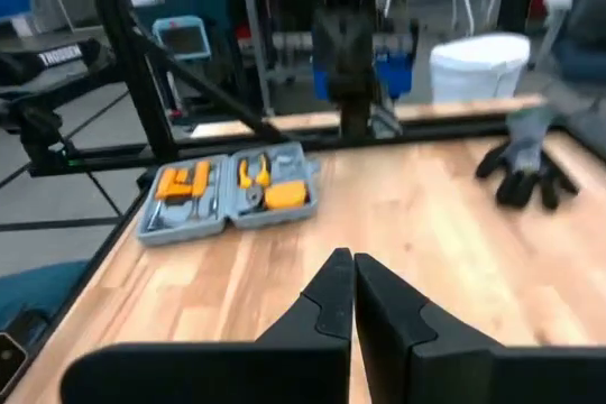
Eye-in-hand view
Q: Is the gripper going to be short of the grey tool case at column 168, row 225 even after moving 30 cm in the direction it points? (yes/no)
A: Yes.
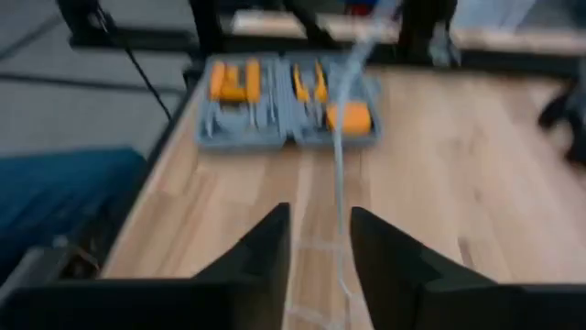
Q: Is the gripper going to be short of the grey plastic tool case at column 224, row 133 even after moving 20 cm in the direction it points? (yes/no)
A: Yes.
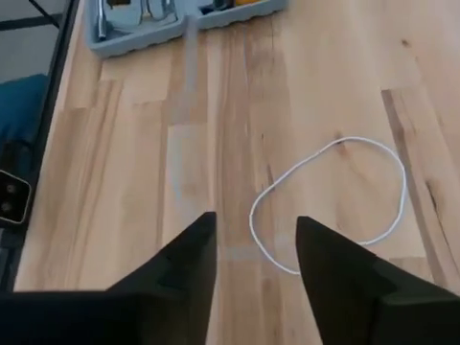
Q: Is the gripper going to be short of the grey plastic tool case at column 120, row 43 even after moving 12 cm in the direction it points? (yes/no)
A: Yes.
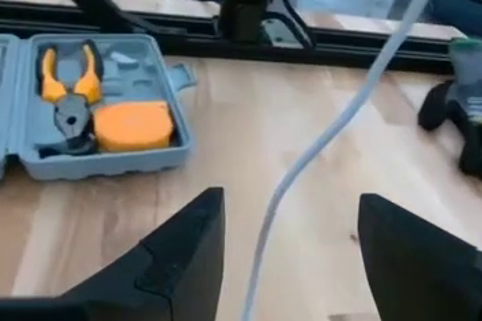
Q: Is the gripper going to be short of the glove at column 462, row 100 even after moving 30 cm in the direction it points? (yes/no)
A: Yes.
